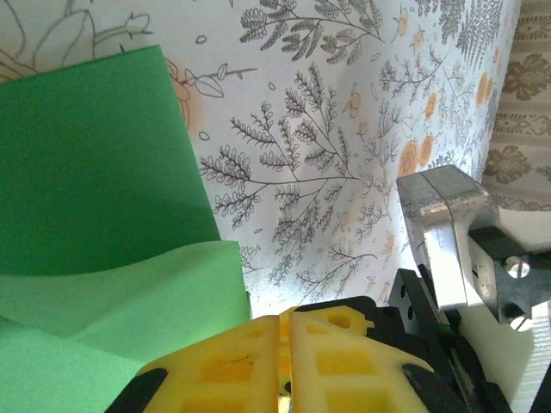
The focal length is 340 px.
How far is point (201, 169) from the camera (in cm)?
11.7
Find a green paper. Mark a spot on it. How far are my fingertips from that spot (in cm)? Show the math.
Where the fingertips would meet: at (284, 329), depth ≈ 9.4 cm
Green paper: at (102, 189), depth ≈ 8.8 cm
Ahead = object depth - fingertip depth = 8.8 - 9.4 = -0.6 cm
Right of the fingertips ≈ -4.9 cm
Down from the fingertips ≈ -3.9 cm
Straight-line distance = √(ahead² + right² + down²) = √((-0.6)² + (-4.9)² + (-3.9)²) = 6.3 cm
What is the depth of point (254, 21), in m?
0.119
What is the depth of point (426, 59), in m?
0.248
